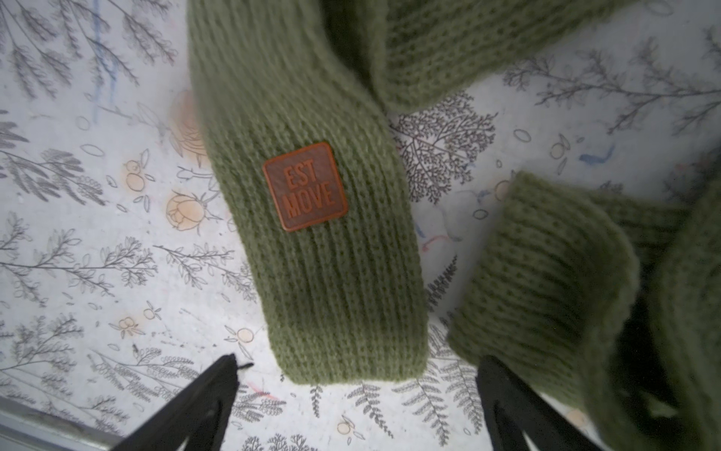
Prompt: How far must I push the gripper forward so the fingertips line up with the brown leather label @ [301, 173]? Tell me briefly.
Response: The brown leather label @ [301, 173]: 0.038 metres.

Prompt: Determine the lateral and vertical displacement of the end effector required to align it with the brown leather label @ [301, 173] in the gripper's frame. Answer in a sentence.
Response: The gripper should go 0.023 metres left and 0.060 metres up.

